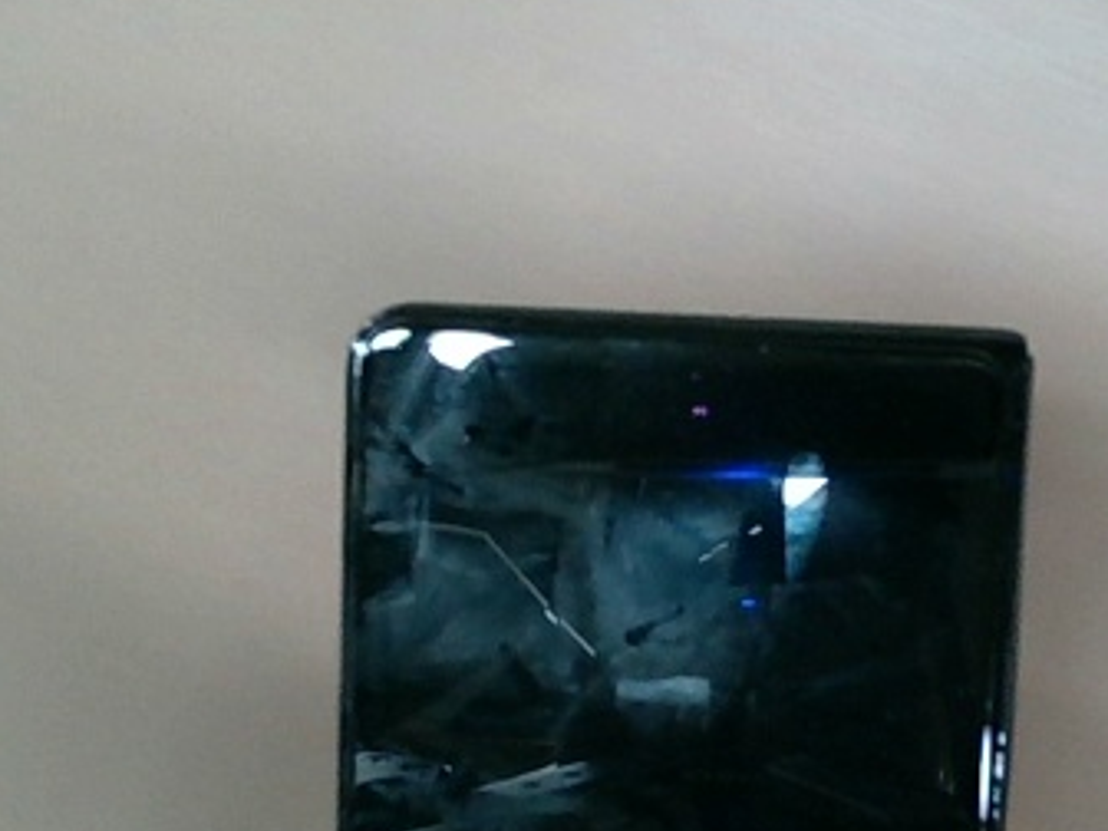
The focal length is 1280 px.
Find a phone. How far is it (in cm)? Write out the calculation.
Position in the image: (687, 568)
Edge pixels: (342, 785), (1005, 799)
Size in the image = √((1005 - 342)² + (799 - 785)²) = 663 px
Real size ≈ 7.1 cm
Depth = focal length × real size / size in the image = 1280 × 7.1 / 663 = 13.7 cm
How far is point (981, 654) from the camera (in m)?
0.136
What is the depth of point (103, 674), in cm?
26.3
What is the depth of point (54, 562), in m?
0.258
